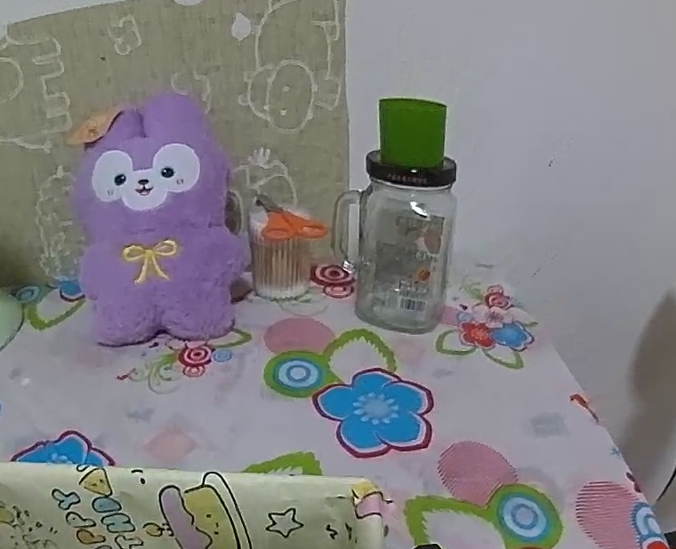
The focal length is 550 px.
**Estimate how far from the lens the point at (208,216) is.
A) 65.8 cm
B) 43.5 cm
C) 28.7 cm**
B) 43.5 cm

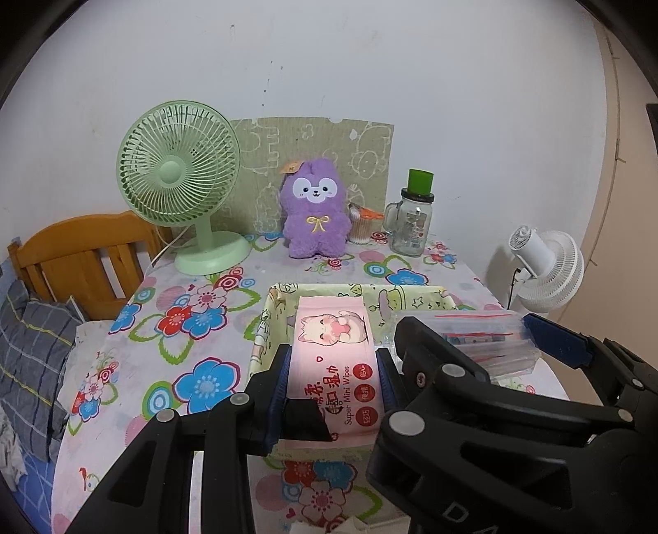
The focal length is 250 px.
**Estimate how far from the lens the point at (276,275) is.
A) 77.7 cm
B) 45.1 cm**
B) 45.1 cm

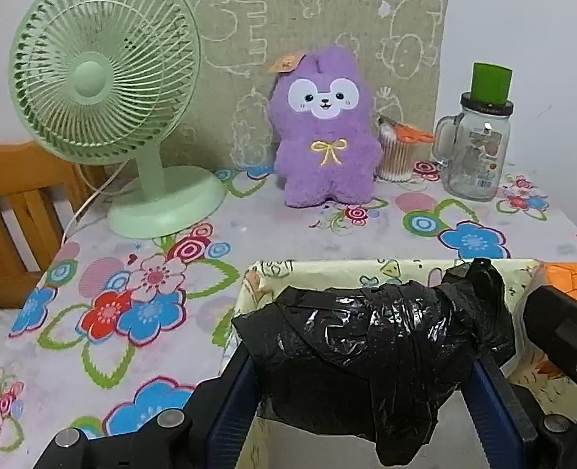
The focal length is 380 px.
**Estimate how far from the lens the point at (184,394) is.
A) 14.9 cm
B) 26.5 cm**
B) 26.5 cm

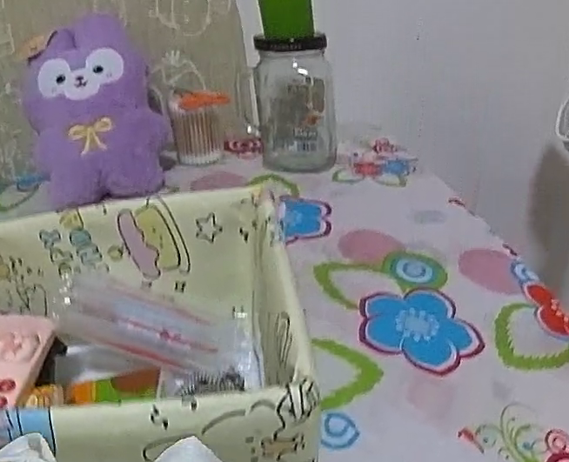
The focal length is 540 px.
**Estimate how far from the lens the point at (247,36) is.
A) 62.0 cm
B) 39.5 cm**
A) 62.0 cm

